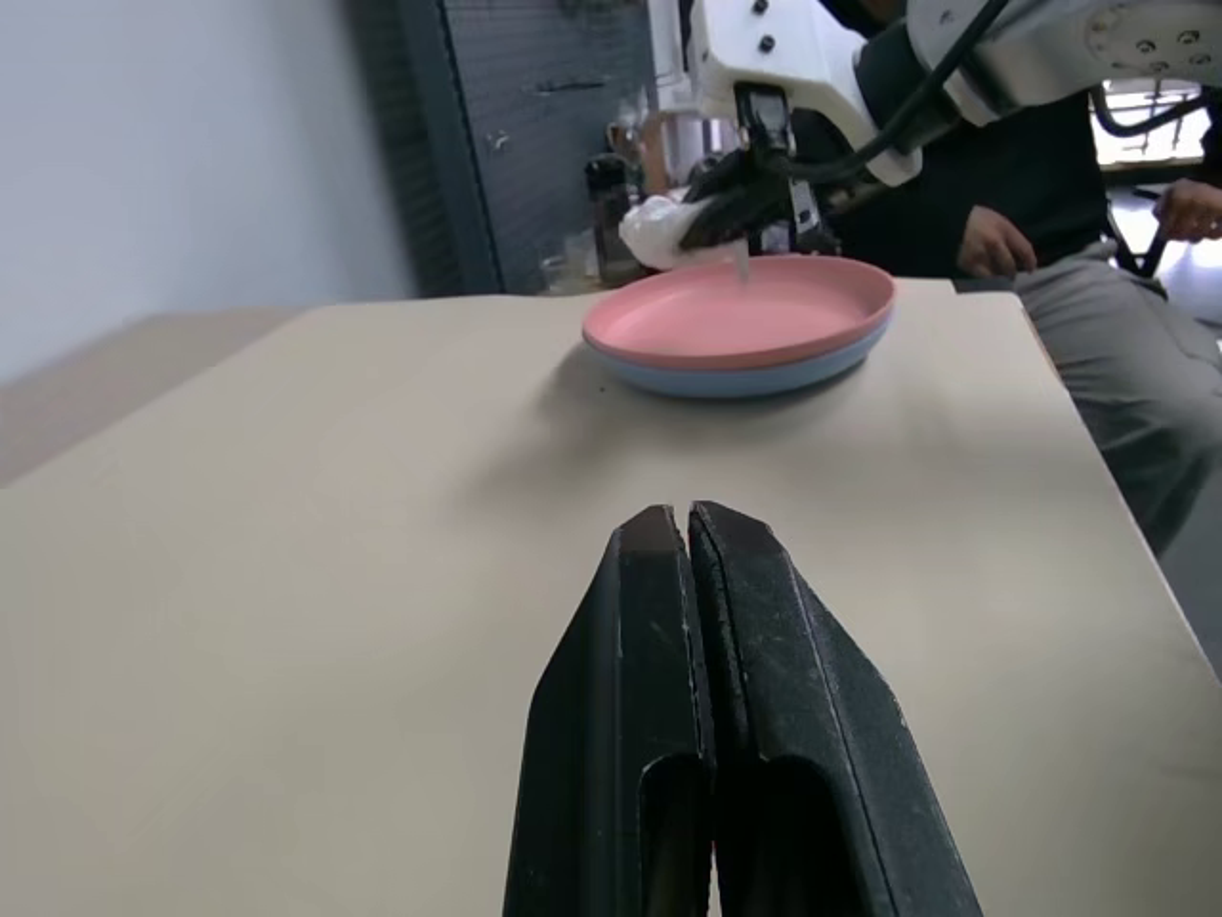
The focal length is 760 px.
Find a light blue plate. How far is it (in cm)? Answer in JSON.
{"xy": [684, 383], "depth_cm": 41.1}
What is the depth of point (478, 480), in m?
0.386
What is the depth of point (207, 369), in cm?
61.8
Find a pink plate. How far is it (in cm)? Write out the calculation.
Position in the image: (804, 306)
Opposite edges: (586, 335), (892, 295)
Apparent span = sqrt((892 - 586)^2 + (335 - 295)^2) = 309 px
Actual span: about 19.4 cm
Distance = focal length * actual span / apparent span = 760 * 19.4 / 309 = 47.7 cm
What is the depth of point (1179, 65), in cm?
28.3
